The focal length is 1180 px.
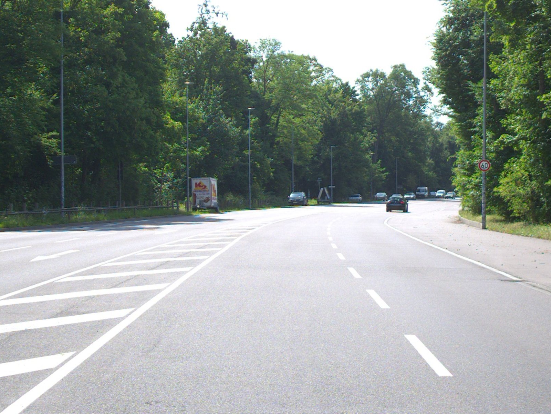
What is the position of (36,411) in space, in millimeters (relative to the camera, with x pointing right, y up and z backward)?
(-1643, -1389, -8114)

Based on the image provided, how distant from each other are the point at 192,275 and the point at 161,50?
5603 cm

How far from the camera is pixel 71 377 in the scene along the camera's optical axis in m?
9.61

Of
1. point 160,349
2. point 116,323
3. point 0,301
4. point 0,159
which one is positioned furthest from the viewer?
point 0,159

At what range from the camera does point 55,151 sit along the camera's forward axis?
65.9 meters

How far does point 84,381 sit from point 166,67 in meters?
66.0

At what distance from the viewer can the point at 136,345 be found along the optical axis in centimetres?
1159

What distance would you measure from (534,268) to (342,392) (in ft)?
55.5

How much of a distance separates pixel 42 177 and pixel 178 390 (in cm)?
5820

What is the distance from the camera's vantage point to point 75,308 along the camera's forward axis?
49.3 feet

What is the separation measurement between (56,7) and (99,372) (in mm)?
52636

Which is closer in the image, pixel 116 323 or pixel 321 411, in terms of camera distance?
pixel 321 411

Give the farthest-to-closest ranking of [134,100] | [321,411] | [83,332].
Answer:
[134,100]
[83,332]
[321,411]

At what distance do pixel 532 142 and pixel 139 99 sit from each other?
25.2 m

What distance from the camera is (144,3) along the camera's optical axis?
72322 mm

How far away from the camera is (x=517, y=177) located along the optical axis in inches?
2121

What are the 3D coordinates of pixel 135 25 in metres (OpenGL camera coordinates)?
(-8.59, 11.00, -72.23)

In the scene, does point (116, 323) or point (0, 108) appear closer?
point (116, 323)

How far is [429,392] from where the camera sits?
919 centimetres

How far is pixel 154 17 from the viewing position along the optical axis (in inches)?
2894

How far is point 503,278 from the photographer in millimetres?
22120

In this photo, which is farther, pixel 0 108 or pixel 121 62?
pixel 121 62

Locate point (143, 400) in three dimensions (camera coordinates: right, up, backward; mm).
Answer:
(-967, -1412, -8682)
